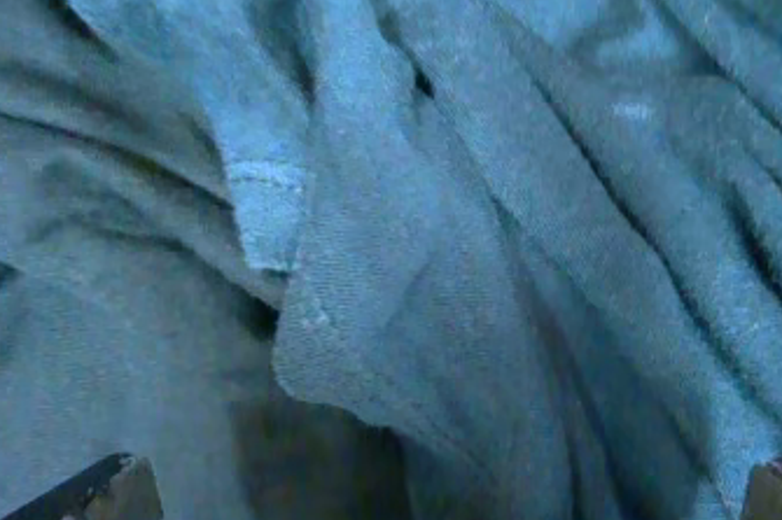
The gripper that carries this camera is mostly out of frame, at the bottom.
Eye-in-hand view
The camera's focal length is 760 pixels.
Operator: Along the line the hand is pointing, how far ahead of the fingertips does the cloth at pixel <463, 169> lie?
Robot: 3.8 cm
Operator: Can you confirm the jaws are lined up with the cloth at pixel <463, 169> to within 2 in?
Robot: yes
